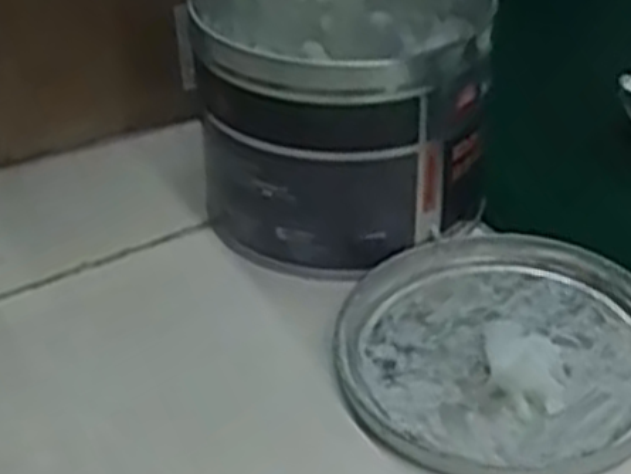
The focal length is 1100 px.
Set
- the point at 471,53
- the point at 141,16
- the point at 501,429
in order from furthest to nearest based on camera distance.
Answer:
the point at 141,16 → the point at 471,53 → the point at 501,429

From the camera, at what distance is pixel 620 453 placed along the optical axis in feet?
1.265

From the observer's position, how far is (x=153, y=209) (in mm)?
506

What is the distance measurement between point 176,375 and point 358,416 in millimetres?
71

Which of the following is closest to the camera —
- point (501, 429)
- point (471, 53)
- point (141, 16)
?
point (501, 429)

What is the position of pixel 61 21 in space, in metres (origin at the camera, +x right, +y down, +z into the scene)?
(-0.108, -0.092, 0.479)

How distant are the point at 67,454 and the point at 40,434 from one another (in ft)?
0.049

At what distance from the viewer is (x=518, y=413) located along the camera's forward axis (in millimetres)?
402

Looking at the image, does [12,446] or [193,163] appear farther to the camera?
[193,163]

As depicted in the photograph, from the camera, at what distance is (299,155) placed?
436 mm

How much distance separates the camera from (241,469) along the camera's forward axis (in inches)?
15.10

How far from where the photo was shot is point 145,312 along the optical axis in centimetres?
45.8

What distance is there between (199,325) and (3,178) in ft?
0.449

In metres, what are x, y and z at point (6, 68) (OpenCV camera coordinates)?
(-0.135, -0.073, 0.491)

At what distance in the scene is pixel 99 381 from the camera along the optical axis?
419mm

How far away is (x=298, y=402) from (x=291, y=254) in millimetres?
81

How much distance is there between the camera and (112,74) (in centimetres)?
55.9

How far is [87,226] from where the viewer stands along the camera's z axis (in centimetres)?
49.5

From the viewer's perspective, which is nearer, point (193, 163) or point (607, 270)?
point (607, 270)

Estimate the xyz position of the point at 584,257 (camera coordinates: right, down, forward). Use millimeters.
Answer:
(115, 9, 465)

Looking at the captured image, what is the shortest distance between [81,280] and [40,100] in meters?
0.112

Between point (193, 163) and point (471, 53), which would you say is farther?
point (193, 163)

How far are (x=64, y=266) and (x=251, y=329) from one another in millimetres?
89
